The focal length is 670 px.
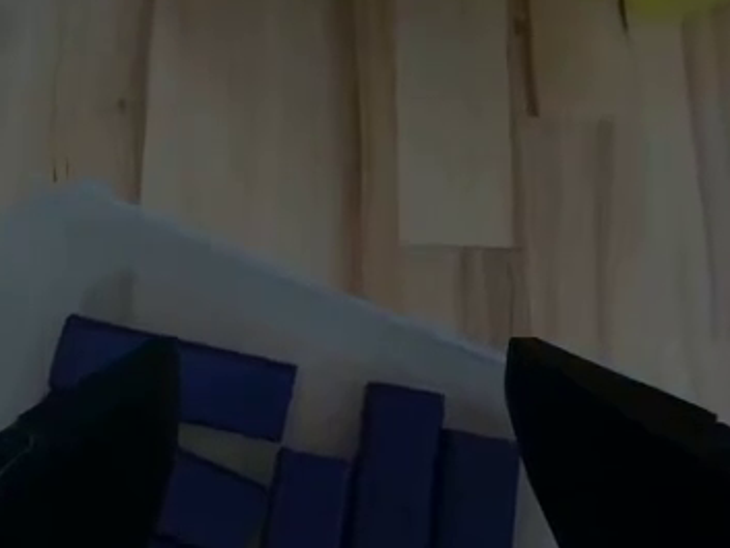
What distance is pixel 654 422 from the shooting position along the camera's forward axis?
0.260 feet

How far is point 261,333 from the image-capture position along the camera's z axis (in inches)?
9.09

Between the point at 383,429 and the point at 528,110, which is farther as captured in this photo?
the point at 528,110

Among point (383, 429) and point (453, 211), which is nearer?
point (383, 429)

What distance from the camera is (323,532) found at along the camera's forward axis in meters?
0.206

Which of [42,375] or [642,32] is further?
[642,32]

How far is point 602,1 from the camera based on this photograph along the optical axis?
0.276 m

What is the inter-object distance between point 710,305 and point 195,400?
0.185 meters

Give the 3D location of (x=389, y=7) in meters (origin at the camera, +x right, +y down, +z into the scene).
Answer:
(0.009, -0.104, 0.262)

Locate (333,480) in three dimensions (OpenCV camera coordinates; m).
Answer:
(-0.010, 0.064, 0.209)

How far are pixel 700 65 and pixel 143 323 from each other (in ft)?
0.770

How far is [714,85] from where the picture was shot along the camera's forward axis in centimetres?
27.5

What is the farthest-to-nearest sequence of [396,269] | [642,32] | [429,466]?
[642,32] > [396,269] > [429,466]

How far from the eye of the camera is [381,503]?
210 millimetres

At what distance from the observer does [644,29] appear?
0.276m

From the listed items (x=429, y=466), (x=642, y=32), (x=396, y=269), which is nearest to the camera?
(x=429, y=466)

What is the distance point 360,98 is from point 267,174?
0.047 meters

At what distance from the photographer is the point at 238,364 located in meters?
0.213

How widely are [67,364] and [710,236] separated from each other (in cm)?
23.2

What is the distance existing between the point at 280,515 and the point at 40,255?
0.395 ft

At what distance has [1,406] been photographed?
0.699ft

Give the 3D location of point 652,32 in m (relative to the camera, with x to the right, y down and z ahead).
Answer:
(0.112, -0.096, 0.276)

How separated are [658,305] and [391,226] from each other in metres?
0.099
